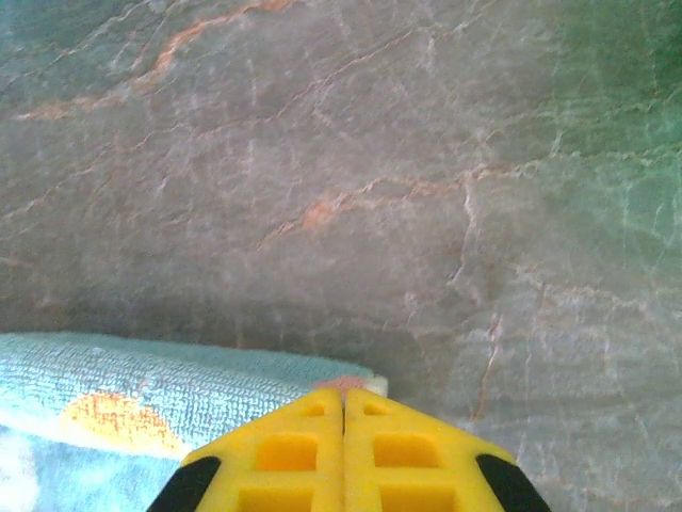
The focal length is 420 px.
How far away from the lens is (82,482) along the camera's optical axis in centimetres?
18.9

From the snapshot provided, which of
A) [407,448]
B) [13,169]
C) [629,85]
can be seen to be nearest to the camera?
[407,448]

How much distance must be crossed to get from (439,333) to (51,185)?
21.1cm

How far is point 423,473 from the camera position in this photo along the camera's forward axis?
0.196 ft

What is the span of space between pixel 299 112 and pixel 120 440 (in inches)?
5.50

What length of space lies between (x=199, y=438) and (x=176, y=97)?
0.512 ft

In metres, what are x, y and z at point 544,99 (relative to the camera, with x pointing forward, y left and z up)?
(0.155, -0.075, 0.057)

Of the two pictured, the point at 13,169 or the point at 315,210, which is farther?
the point at 13,169

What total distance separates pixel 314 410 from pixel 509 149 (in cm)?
12.4

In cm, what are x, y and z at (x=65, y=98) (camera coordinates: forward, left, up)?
(21.8, 14.8, 8.1)

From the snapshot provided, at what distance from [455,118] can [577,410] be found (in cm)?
11.7

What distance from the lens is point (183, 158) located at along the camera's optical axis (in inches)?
7.75

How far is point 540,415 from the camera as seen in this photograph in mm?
151

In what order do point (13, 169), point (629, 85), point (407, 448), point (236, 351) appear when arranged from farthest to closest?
point (13, 169), point (236, 351), point (629, 85), point (407, 448)

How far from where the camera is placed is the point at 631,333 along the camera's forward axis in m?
0.145

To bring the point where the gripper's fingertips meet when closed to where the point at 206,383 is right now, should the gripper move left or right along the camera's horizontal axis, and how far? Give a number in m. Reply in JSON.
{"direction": "left", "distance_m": 0.042}

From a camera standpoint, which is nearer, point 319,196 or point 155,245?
point 319,196

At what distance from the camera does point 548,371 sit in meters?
0.151

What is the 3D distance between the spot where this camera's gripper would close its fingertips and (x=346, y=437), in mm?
24

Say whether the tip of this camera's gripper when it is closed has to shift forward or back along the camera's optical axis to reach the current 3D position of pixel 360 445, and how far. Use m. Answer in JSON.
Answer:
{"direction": "back", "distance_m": 0.026}

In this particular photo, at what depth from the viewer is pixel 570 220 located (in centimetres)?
15.1

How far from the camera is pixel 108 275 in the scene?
0.206m

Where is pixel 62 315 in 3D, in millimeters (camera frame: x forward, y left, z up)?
(213, 146, -32)

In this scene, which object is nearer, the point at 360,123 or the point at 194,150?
the point at 360,123

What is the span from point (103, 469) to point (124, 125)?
163 millimetres

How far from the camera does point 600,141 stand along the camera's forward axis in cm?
14.9

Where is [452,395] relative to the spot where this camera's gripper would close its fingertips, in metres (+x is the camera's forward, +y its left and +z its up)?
(0.067, -0.041, -0.020)
